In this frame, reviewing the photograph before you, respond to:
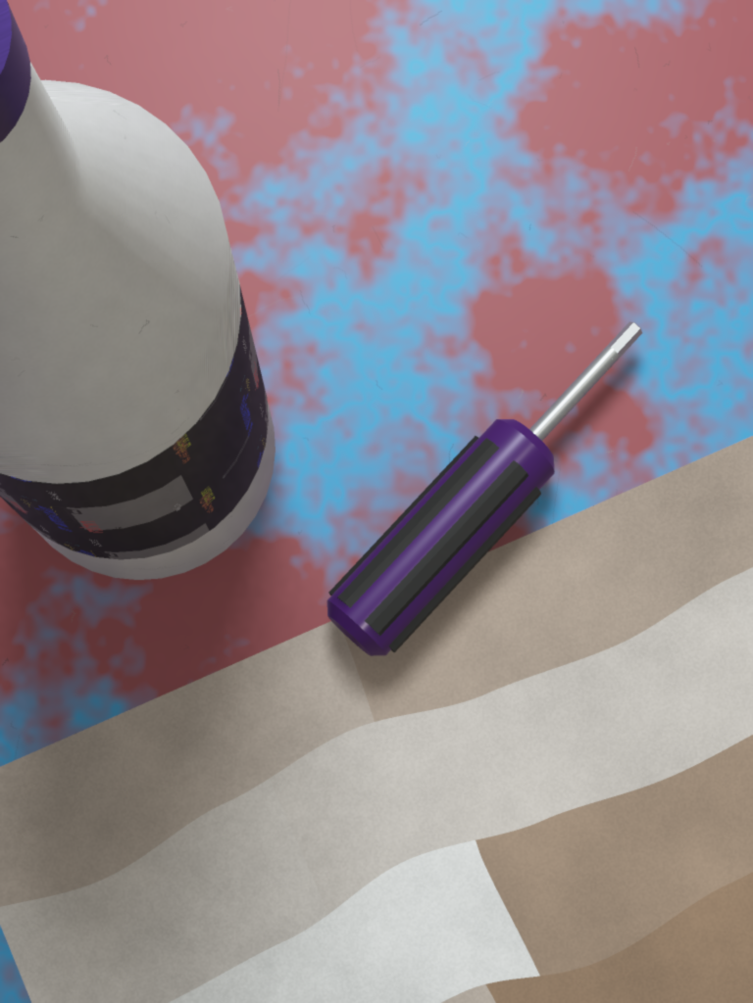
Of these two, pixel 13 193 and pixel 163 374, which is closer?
pixel 13 193

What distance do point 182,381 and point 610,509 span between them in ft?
0.70

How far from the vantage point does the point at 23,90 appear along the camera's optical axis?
1.022 ft

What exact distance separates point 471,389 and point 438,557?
0.06 m

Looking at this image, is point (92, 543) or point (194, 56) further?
point (194, 56)

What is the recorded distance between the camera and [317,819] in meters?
0.58

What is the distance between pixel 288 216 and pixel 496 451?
9.7cm

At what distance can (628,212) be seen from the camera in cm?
60.7

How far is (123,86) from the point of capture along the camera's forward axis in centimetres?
61.4

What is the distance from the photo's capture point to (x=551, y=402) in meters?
0.60

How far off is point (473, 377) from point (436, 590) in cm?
6.7

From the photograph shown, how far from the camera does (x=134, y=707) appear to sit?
58.2cm

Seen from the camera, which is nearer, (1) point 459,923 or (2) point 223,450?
(2) point 223,450

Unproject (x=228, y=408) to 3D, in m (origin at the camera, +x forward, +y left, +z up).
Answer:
(0.467, 0.033, 0.021)

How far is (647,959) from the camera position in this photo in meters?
0.57

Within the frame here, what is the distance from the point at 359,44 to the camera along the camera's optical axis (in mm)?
617

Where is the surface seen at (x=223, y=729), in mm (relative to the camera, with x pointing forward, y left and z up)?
(581, 43, -64)

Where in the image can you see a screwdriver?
[455, 521]
